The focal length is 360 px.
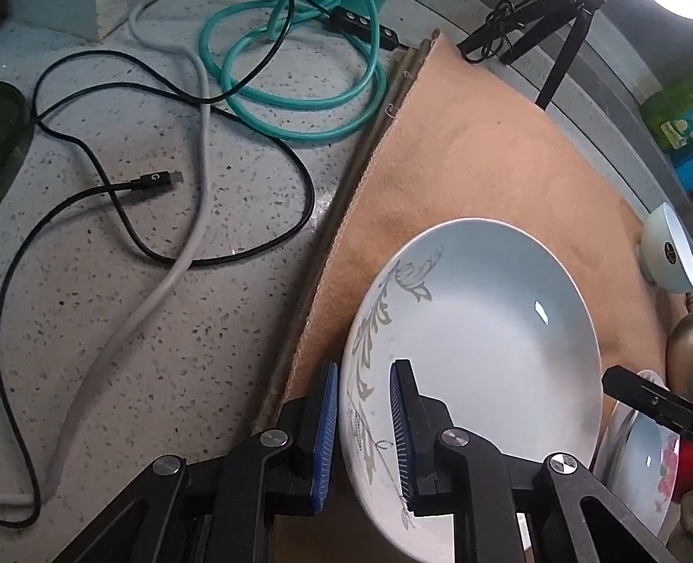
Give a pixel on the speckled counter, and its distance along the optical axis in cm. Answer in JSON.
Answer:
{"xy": [82, 299], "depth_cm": 14.1}

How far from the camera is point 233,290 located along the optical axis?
17.3cm

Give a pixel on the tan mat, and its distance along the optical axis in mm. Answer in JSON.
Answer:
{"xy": [492, 166], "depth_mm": 226}

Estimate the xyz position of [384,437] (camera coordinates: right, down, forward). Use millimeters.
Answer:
(16, 68, 143)

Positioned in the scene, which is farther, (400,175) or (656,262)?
(656,262)

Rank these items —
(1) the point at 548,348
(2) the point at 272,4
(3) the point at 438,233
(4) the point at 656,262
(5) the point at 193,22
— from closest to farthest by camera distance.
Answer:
(3) the point at 438,233
(1) the point at 548,348
(5) the point at 193,22
(2) the point at 272,4
(4) the point at 656,262

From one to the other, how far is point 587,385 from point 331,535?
0.540 ft

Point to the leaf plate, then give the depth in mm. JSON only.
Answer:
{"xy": [478, 350], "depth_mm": 172}

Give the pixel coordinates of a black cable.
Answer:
(108, 188)

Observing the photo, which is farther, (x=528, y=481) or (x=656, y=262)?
(x=656, y=262)

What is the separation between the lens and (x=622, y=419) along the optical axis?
7.36 inches

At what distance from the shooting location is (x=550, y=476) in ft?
0.195

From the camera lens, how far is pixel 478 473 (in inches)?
2.53

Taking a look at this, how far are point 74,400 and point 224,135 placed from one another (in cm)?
17.0

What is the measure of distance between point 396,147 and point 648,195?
55.2 centimetres

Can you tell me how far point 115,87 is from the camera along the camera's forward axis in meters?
0.171

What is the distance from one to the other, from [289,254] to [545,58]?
1.376ft

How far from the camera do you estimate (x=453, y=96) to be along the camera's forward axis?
0.227 meters

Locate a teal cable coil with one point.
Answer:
[301, 74]

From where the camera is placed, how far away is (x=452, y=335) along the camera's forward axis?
0.170 metres

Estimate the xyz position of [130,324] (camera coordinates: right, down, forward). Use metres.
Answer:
(-0.090, 0.018, 0.127)

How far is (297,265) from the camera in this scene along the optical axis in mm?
190
